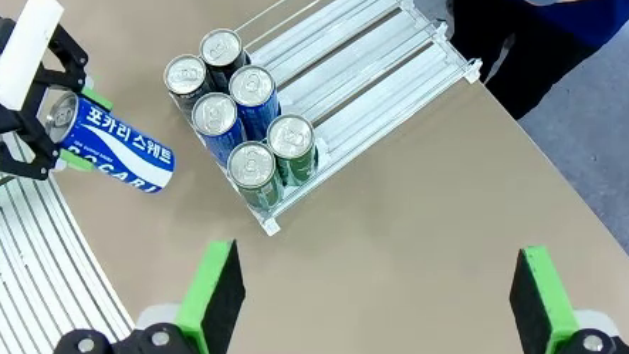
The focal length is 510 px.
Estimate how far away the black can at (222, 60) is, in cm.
62.2
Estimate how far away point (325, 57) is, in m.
0.739
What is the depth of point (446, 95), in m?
0.733
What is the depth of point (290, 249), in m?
0.638
